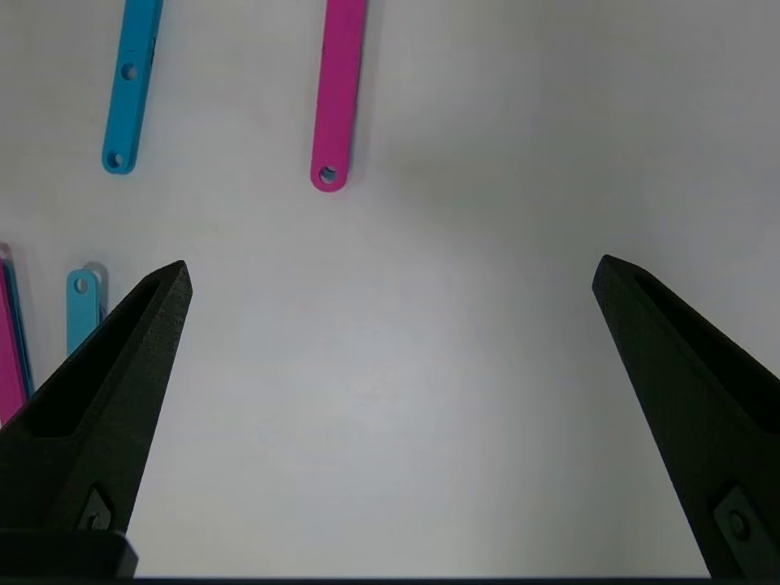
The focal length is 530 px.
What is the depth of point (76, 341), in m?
0.325
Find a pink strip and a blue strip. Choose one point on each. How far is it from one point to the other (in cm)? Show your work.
Pink strip: at (345, 31), depth ≈ 27.1 cm
Blue strip: at (140, 29), depth ≈ 29.5 cm
Gap across the image ≈ 11.7 cm
Depth gap = 29.5 - 27.1 = 2.4 cm
Distance = √(gap across the image² + depth gap²) = √(11.7² + 2.4²) = 11.9 cm
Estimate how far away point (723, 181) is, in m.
0.258
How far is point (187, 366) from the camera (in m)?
0.320
